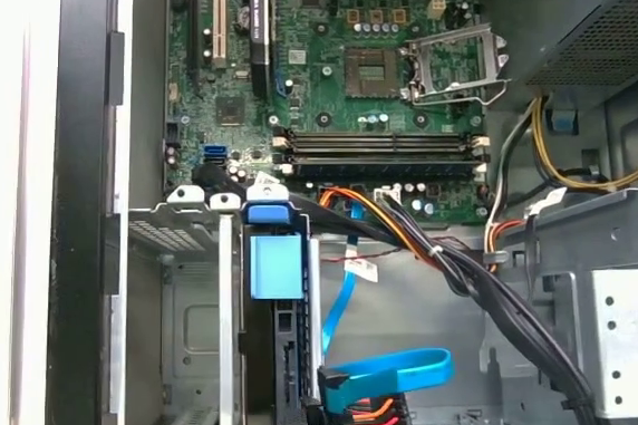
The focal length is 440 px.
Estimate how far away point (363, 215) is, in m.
0.29
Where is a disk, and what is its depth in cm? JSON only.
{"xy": [287, 355], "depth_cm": 18.5}
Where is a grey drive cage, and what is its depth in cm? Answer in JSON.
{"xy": [183, 322], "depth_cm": 33.1}
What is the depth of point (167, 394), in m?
0.32
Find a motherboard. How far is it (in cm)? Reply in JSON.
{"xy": [379, 87], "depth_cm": 34.1}
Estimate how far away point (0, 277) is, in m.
0.33
